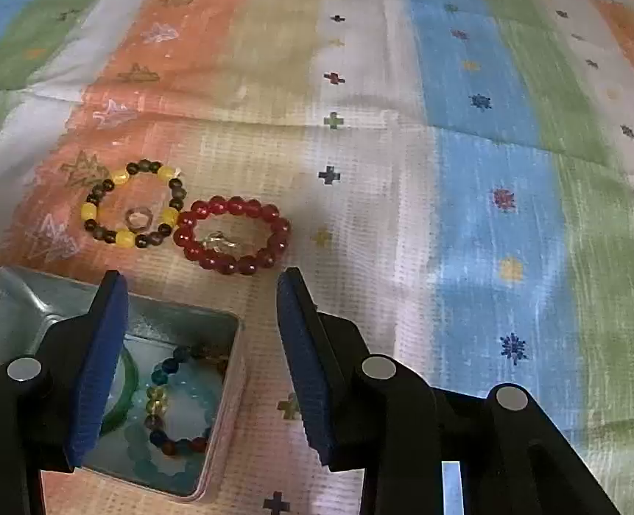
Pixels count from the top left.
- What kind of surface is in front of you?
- A colourful striped cloth
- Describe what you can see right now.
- My two gripper fingers are over a colourful striped cloth, with a metal tin holding bracelets at the lower left and a red beaded bracelet and a yellow-and-dark beaded one lying beyond it, each with a small ring-like item inside.
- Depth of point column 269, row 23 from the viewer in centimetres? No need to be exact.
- 43 cm.
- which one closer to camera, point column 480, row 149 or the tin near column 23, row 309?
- The tin near column 23, row 309.
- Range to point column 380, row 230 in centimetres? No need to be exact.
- 31 cm.
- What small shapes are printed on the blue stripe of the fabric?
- Starburst or snowflake-like shapes
